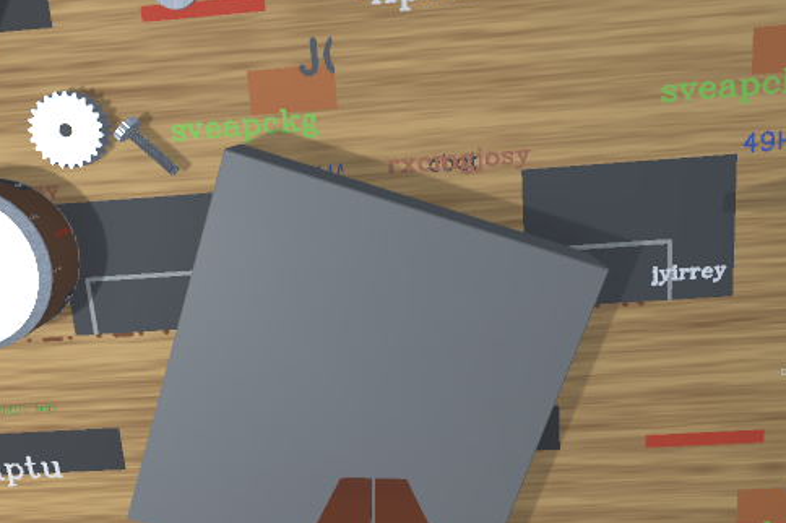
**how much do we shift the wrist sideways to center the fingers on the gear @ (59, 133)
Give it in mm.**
left 161 millimeters

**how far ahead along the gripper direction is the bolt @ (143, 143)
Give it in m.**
0.175 meters

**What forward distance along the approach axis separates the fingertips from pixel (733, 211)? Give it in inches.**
7.0 inches

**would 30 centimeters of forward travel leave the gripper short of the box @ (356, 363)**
no

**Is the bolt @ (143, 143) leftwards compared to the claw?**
yes

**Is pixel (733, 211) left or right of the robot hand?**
right

